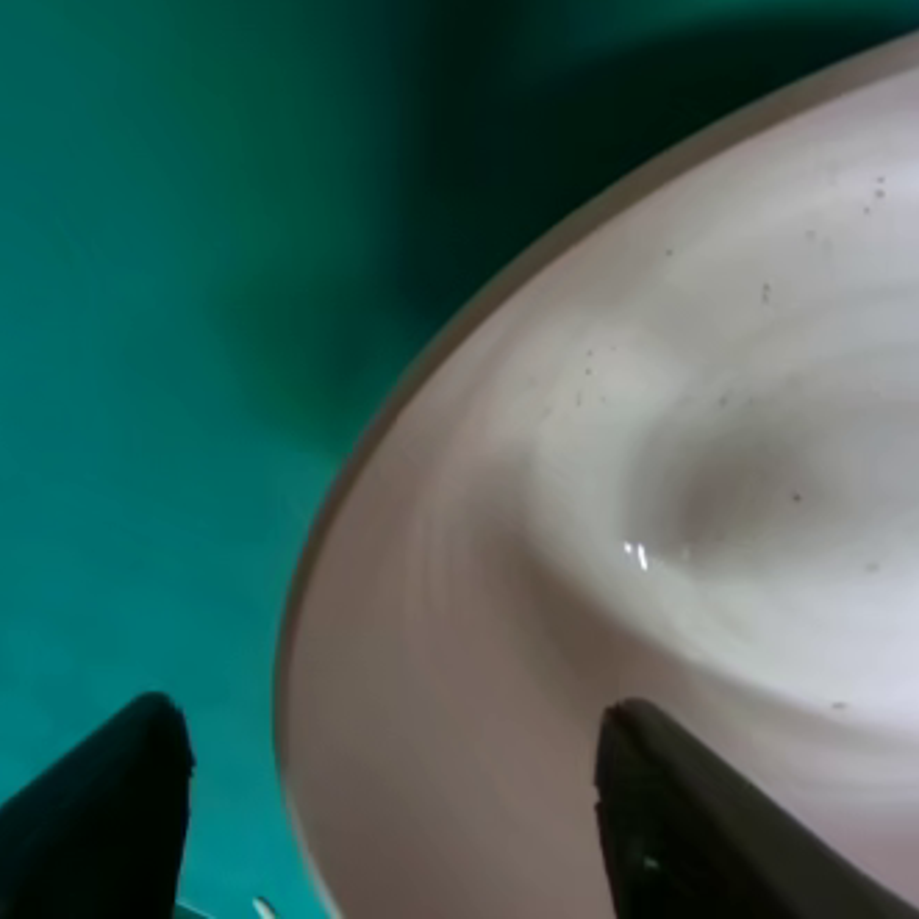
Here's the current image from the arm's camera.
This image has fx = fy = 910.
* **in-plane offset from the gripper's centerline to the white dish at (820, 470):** right 5.1 centimeters, then up 2.1 centimeters
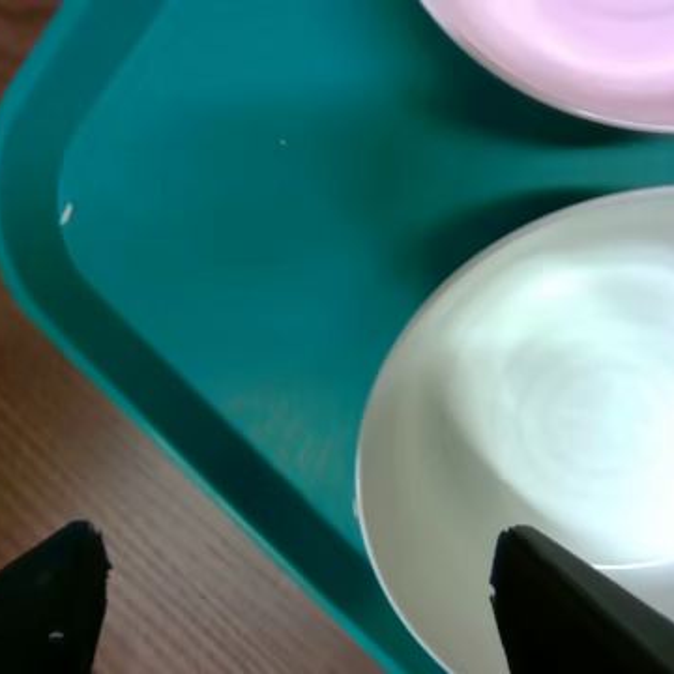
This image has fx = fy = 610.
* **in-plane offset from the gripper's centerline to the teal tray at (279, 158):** left 0.5 centimeters, then up 4.6 centimeters
